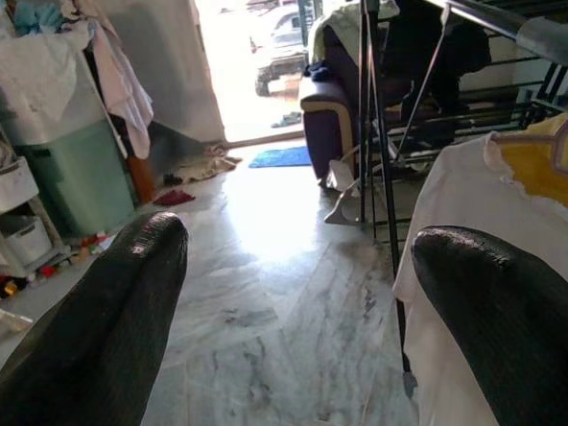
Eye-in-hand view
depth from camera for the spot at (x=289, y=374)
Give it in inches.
Roughly 39.7 inches.
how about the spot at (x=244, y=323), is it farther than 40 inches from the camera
yep
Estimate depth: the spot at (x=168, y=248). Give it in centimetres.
Maybe 8.2 centimetres.
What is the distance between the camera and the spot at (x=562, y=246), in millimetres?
I'd estimate 334 millimetres.
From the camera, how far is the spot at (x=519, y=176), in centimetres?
Estimated at 37.5 centimetres.
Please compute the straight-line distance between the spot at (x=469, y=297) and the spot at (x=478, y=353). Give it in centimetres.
My estimate is 1.1 centimetres.
